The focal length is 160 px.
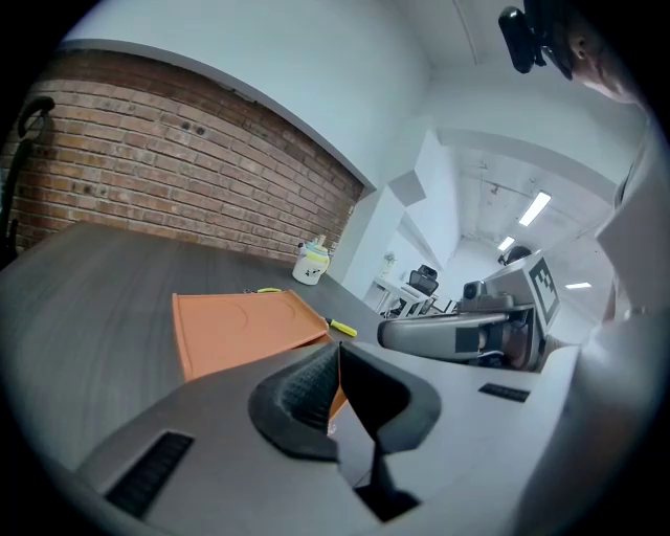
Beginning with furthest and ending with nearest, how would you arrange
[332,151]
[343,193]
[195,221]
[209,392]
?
1. [343,193]
2. [332,151]
3. [195,221]
4. [209,392]

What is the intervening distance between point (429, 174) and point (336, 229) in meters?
0.88

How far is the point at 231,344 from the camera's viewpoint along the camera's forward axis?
6.69 inches

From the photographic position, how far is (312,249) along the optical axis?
2.020 ft

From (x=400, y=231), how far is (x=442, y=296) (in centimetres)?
436.5

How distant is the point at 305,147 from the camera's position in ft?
2.40

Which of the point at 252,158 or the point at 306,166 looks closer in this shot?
the point at 252,158

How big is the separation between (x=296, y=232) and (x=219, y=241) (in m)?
0.44

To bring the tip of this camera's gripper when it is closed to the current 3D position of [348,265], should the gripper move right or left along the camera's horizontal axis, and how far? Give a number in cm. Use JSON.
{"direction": "right", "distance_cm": 7.9}

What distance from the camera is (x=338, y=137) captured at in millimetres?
701

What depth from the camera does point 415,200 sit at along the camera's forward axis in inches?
47.59

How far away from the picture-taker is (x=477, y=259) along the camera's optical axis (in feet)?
13.96

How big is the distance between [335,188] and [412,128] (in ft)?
2.55

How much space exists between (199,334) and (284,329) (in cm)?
12.9

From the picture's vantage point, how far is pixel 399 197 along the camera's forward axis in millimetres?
1166

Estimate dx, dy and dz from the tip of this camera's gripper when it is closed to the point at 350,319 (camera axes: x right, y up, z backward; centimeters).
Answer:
(4.0, -13.1, -40.9)

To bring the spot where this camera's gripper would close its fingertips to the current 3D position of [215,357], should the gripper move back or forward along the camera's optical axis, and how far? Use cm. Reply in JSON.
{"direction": "forward", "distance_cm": 3.2}

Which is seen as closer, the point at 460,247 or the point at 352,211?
the point at 352,211

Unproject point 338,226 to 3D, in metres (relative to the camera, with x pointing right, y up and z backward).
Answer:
(0.018, 0.291, -1.151)

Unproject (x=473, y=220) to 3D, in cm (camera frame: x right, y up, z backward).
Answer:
(380.7, 125.7, -346.8)

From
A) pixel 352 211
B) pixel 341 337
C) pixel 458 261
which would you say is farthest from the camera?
pixel 458 261

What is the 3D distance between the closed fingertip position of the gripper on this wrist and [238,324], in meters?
0.18

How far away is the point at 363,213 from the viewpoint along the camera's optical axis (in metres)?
1.11

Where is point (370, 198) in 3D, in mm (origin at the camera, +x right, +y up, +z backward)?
(247, 492, -1086)

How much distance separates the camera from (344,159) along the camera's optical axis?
2.658ft

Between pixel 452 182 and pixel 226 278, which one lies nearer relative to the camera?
pixel 226 278

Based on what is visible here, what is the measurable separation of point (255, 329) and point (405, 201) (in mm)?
1393
